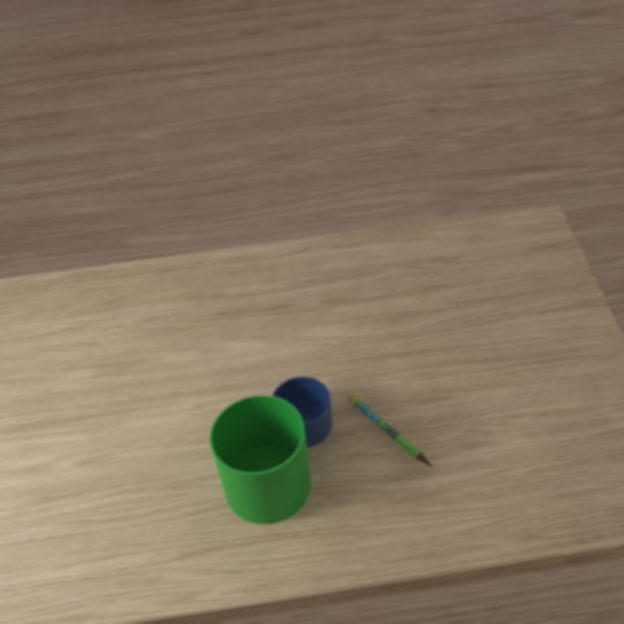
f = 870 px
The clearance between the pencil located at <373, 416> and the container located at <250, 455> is 9 cm.
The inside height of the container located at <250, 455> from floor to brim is 9 cm.
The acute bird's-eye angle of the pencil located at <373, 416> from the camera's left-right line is 49 degrees.
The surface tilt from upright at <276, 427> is 0 degrees.
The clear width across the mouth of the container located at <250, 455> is 9 cm.
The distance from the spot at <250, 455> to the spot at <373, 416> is 14 cm.
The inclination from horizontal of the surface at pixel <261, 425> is 90 degrees.
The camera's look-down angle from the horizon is 47 degrees.
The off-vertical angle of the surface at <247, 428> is 0 degrees.
